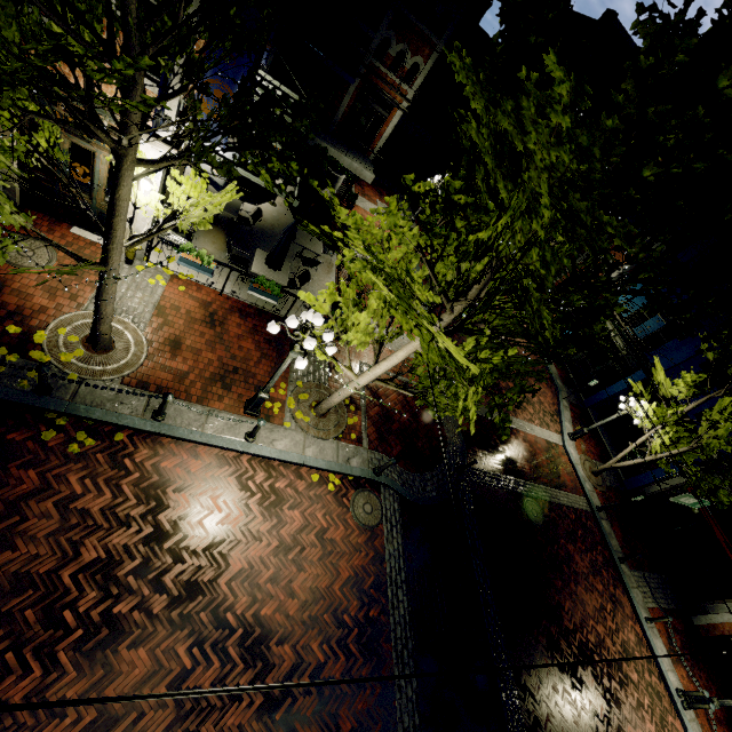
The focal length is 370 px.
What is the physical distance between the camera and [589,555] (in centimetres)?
1403

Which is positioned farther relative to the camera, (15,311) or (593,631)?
(593,631)

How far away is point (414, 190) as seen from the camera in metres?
4.69

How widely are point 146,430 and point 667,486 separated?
72.7 feet

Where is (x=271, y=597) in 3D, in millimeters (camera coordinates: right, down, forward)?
(-1878, 4610, 7285)

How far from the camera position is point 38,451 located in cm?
653

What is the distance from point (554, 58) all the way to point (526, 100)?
57 cm

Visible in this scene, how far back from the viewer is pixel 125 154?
520 cm

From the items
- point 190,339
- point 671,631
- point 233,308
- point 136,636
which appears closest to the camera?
point 136,636

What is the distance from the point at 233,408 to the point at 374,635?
6.00m

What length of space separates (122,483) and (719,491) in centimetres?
1999

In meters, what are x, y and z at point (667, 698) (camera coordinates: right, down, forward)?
(9.89, 10.90, 12.01)

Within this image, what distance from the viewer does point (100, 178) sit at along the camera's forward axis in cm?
852

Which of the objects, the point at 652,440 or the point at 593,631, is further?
the point at 652,440

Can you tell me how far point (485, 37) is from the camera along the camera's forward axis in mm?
21125

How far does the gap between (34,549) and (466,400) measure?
7.16 metres

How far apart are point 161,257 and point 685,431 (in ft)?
75.9

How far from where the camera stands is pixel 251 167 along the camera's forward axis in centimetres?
468

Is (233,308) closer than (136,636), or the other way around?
(136,636)

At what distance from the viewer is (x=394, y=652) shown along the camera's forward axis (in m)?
8.00

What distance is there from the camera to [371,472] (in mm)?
10203

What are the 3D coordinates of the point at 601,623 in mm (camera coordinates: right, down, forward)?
(7852, 8616, 12227)

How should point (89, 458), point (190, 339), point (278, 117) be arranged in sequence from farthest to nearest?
point (190, 339) → point (89, 458) → point (278, 117)
